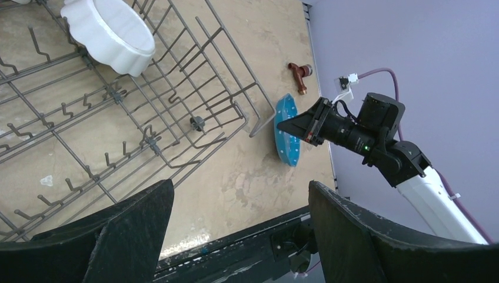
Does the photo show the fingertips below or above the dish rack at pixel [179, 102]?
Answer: Below.
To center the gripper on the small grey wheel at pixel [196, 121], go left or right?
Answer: Left.
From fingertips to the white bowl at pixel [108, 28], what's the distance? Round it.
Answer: 34 centimetres.
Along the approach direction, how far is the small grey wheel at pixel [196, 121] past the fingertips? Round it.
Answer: 32 centimetres.
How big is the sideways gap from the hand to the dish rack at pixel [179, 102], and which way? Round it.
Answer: Left by 15 centimetres.
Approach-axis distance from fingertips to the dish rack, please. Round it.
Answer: 34 centimetres.
